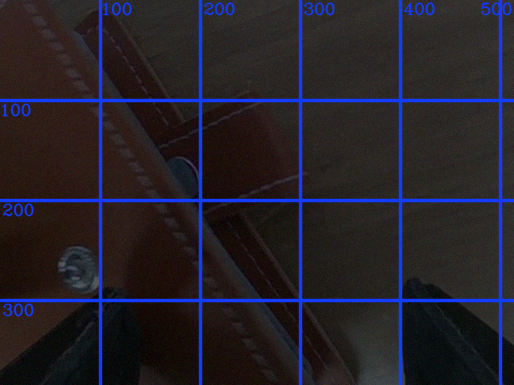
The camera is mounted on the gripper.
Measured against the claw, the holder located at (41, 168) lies left.
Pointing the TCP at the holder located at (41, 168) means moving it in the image up.
